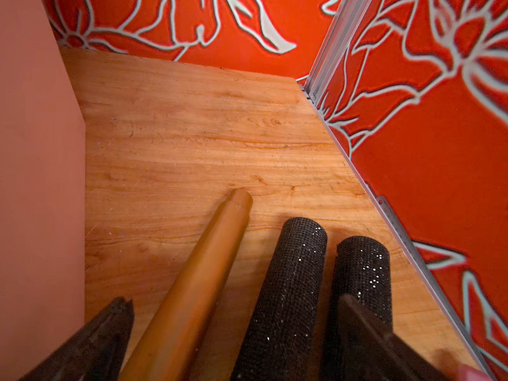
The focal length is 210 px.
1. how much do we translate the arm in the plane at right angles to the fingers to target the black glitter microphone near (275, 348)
right: 0.024 m, down: 0.048 m
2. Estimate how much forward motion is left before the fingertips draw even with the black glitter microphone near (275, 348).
0.011 m
